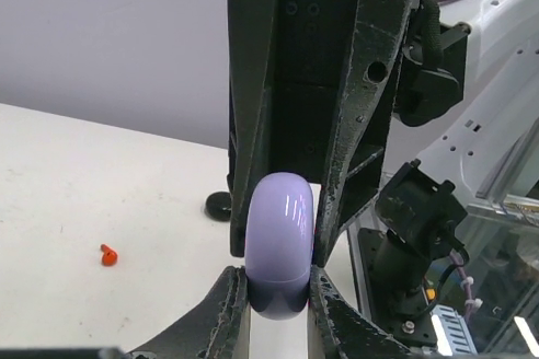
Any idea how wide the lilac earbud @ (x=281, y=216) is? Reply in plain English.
The span of the lilac earbud @ (x=281, y=216) from edge to edge is 2.0 cm.

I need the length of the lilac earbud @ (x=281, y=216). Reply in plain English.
The longest measurement of the lilac earbud @ (x=281, y=216) is around 4.6 cm.

